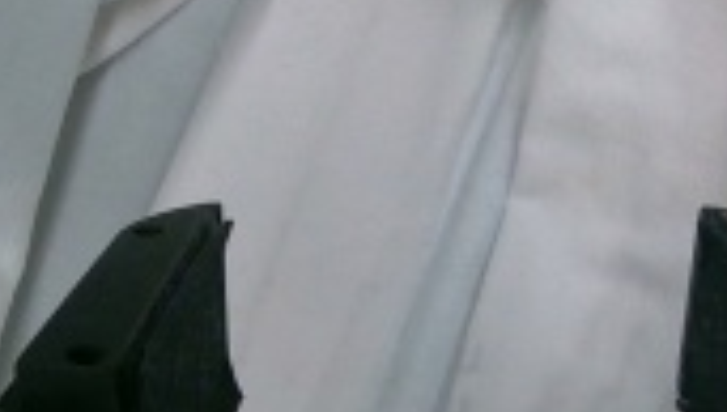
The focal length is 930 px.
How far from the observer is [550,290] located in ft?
0.60

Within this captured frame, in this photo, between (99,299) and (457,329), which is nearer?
(99,299)

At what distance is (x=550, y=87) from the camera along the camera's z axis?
18.7 centimetres

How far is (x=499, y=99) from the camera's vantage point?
209mm

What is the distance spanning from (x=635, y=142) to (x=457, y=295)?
49mm

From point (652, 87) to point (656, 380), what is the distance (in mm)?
57

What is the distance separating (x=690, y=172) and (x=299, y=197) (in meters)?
0.09

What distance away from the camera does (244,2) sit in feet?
0.77

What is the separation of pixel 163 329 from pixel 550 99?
12.1 cm

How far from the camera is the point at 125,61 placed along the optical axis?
23.7 centimetres

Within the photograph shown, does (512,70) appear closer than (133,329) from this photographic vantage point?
No

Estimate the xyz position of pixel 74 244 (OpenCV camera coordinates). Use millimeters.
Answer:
(-70, 10, 229)

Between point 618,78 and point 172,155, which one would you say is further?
point 172,155

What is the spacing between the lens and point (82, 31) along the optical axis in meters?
0.21

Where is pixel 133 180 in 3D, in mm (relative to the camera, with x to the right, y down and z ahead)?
(-56, -6, 230)

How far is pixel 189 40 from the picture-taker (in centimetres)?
23.6

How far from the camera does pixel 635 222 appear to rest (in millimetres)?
181

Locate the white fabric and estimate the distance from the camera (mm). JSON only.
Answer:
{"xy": [457, 193], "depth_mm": 208}
